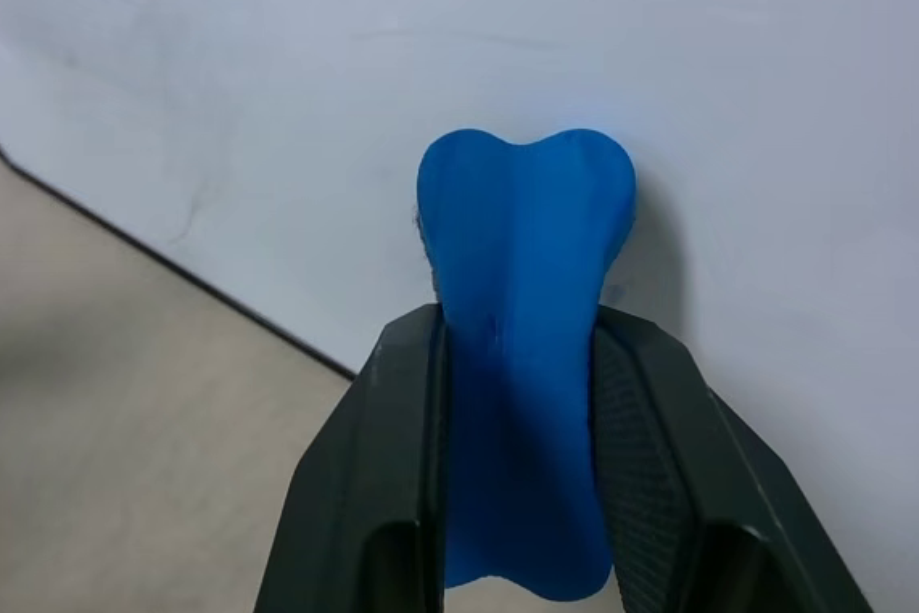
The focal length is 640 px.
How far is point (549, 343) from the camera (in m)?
0.09
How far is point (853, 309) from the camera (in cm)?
9.7
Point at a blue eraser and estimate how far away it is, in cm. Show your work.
Pixel: (525, 226)
Endpoints: (526, 145), (526, 588)
Size in the image = 588 - 145 = 443 px
True size ≈ 6.4 cm
Depth = focal length · true size / size in the image = 640 · 6.4 / 443 = 9.2 cm
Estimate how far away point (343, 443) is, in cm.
6.8
